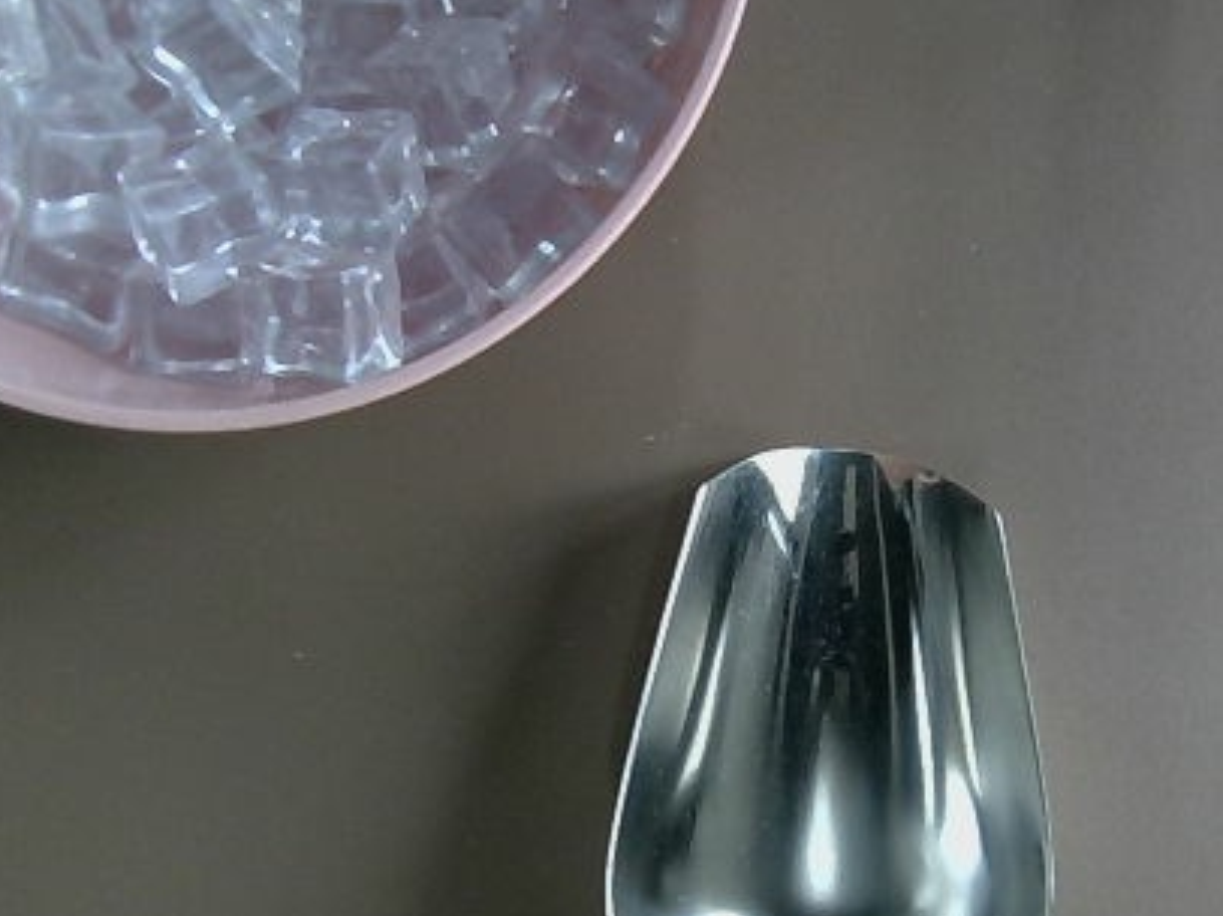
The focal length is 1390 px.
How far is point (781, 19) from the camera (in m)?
0.334
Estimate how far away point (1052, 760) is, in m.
0.349
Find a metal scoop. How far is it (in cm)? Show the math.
Position in the image: (832, 833)
Opposite edges: (609, 885), (1049, 885)
Apparent span = 1049 − 609 = 440 px
True span ≈ 9.8 cm
Depth = focal length × true span ÷ apparent span = 1390 × 9.8 ÷ 440 = 31.0 cm
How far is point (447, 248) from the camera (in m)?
0.264
